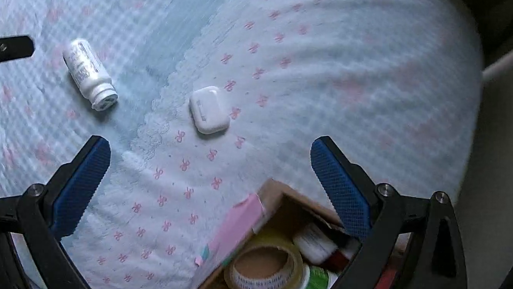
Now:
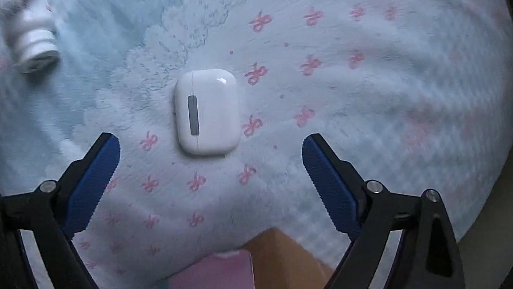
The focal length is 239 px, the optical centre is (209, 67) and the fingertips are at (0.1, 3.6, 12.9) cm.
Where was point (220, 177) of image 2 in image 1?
[225, 147]
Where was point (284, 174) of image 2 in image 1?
[261, 137]
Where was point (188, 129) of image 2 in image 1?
[200, 119]
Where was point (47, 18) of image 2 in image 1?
[107, 77]
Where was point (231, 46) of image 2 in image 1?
[214, 74]
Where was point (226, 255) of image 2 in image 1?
[243, 203]
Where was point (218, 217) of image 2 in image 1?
[231, 176]
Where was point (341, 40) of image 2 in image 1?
[273, 55]
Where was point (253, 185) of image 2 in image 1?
[246, 148]
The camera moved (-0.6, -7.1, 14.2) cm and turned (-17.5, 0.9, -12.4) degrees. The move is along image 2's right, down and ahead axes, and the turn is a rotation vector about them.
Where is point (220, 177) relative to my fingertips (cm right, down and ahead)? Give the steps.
In image 1: (225, 147)
Lens distortion: small
Corrected for the turn = (225, 147) rotated by (17.5, -0.9, 12.4) degrees = (212, 73)
Disparity in y = 73 - 177 = -104 px
Pixels from centre = 73 - 67 = 6 px
Depth = (focal length * move down - pixels from centre * move ahead) / disparity = (239 * (-7.1) - 6 * 14.2) / (-104) = (-1696.9 - 85.2) / (-104) = -1782.1 / (-104) = 17.1 cm
Right of the camera: about 0.9 cm
Down from the camera: about 8.5 cm
From the fingertips = (right, down, depth) - fingertips = (0.9, 8.5, 17.1) - (0.1, 3.6, 12.9) = (0.8, 4.9, 4.2) cm
Is that point where the fingertips would close? no
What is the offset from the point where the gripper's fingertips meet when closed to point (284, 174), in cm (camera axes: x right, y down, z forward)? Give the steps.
In image 1: (261, 137)
Lens distortion: significant, but it mostly cancels in the depth
Corrected for the turn = (261, 137) rotated by (17.5, -0.9, 12.4) degrees = (247, 71)
Disparity in y = 71 - 174 = -103 px
Pixels from centre = 71 - 67 = 4 px
Depth = (focal length * move down - pixels from centre * move ahead) / disparity = (239 * (-7.1) - 4 * 14.2) / (-103) = (-1696.9 - 56.8) / (-103) = -1753.7 / (-103) = 17.0 cm
Right of the camera: about 6.0 cm
Down from the camera: about 8.5 cm
From the fingertips = (right, down, depth) - fingertips = (6.0, 8.5, 17.0) - (0.1, 3.6, 12.9) = (5.9, 4.9, 4.1) cm
Is that point where the fingertips would close? no
